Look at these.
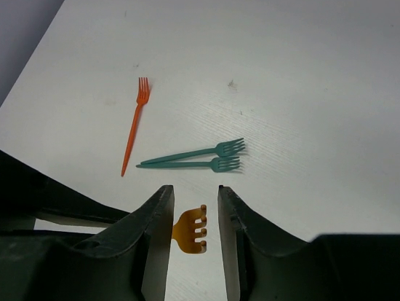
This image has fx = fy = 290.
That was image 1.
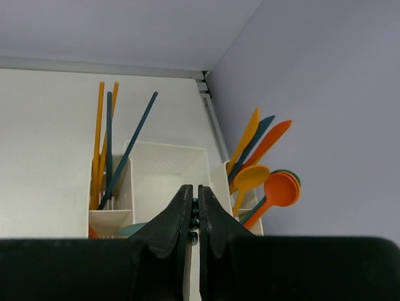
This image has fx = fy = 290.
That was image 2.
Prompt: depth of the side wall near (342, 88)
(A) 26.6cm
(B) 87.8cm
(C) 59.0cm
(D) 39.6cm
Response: D

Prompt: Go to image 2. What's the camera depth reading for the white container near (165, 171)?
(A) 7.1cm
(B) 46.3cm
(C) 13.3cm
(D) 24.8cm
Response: B

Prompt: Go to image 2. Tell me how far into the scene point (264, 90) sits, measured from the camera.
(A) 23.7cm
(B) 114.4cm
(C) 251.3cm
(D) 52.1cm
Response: D

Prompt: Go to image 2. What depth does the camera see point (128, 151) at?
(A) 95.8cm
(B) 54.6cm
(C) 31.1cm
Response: C

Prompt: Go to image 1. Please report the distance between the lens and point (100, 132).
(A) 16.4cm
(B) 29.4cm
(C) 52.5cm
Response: C

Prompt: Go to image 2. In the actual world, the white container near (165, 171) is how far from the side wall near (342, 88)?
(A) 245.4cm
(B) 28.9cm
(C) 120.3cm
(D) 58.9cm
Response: B

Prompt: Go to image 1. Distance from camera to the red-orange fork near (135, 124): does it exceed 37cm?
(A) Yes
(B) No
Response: A

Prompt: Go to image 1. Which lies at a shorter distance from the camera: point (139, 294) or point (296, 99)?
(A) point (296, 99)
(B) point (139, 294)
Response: B

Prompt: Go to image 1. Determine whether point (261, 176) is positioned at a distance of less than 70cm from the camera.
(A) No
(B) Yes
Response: B

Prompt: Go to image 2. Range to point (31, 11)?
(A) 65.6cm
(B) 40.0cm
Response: B

